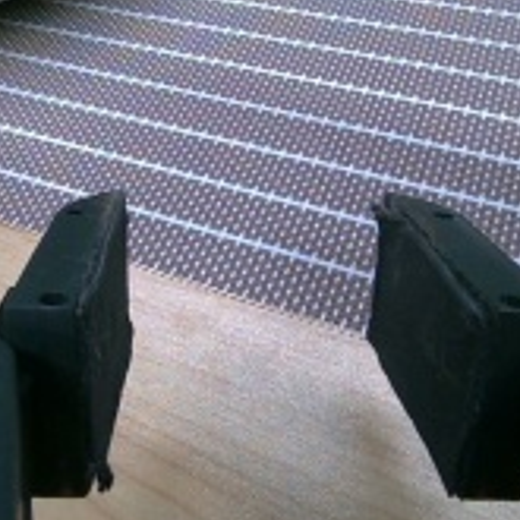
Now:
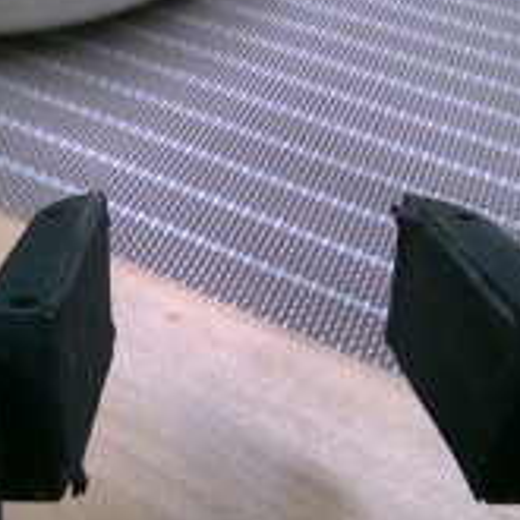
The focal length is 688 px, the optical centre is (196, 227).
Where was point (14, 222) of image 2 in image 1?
out of view
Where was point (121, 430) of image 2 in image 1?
hidden
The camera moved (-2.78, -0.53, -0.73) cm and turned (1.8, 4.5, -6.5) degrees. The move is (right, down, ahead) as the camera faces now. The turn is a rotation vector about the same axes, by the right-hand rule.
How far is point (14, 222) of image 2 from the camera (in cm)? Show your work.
Same point in image 1: out of view, so can't triangulate
Estimated depth: about 16.1 cm
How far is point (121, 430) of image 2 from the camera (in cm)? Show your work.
Same point in image 1: hidden, so can't triangulate
Estimated depth: about 13.0 cm
